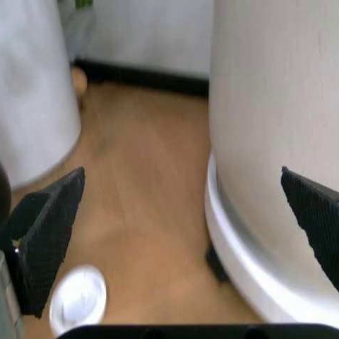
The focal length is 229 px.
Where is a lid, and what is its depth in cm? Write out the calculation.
Position in the image: (78, 307)
Edge pixels: (49, 307), (106, 290)
Apparent size = √((106 - 49)² + (307 - 290)²) = 59 px
True size ≈ 9.4 cm
Distance from the camera = focal length · true size / apparent size = 229 · 9.4 / 59 = 36.5 cm
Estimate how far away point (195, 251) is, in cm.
42.5
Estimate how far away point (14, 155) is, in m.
0.538
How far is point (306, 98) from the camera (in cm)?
16.2
